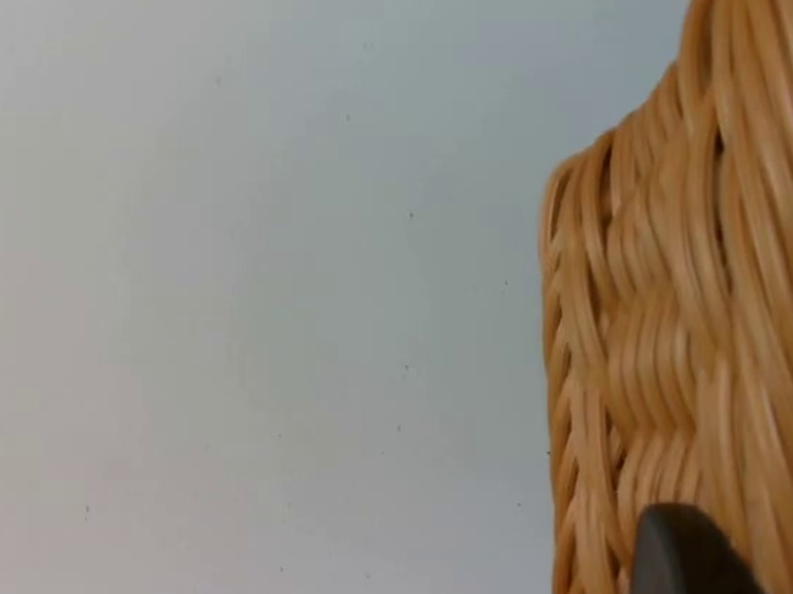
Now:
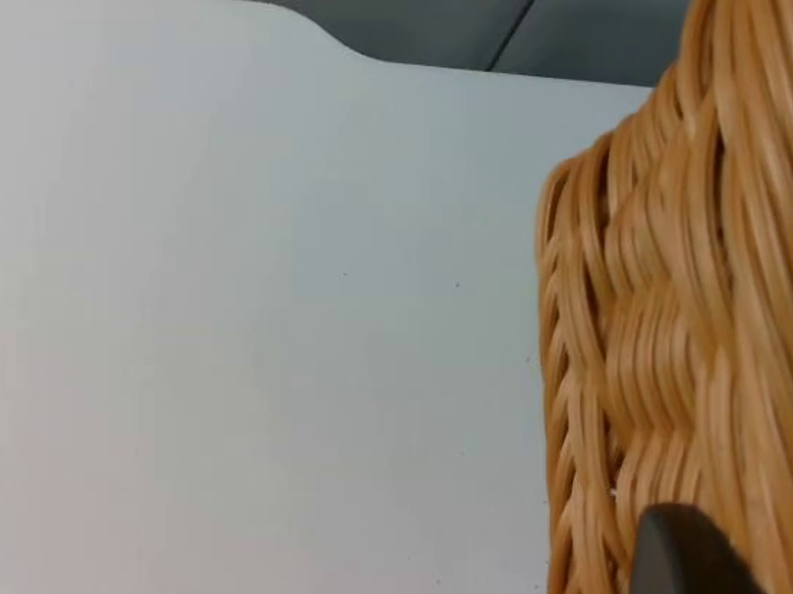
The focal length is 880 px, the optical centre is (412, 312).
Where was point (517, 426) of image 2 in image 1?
[390, 283]
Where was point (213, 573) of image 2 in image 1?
[17, 396]
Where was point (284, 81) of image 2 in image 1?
out of view
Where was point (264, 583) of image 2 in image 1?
[77, 415]
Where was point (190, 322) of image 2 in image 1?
[20, 98]
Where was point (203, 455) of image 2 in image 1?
[19, 259]
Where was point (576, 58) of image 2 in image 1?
out of view
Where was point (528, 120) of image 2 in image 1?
out of view
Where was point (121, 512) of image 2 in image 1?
out of view
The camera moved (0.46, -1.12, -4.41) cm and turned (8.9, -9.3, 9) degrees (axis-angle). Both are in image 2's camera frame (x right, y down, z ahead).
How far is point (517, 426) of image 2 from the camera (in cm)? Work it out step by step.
Same point in image 1: (390, 283)
Lens distortion: small
Corrected for the turn = (390, 283) rotated by (-8.9, 9.3, -9) degrees = (540, 413)
Shift in x = 540 − 517 = 23 px
Pixels from centre = 540 − 412 = 128 px
Depth = (focal length × move right − pixels from centre × move ahead) / shift = (880 × 0.46 − 128 × (-4.41)) / 23 = (404.8 − (-564.48)) / 23 = 969.28 / 23 = 42.1 cm
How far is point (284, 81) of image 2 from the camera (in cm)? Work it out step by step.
Same point in image 1: out of view, so can't triangulate
Depth by eye ≈ 46.0 cm
